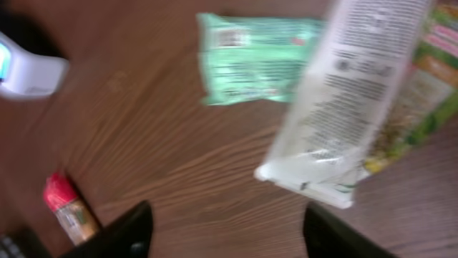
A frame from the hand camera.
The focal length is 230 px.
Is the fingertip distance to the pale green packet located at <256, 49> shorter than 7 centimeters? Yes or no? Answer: No
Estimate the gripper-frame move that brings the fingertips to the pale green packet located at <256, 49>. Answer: 2.6 centimeters right, 4.8 centimeters up, 14.8 centimeters forward
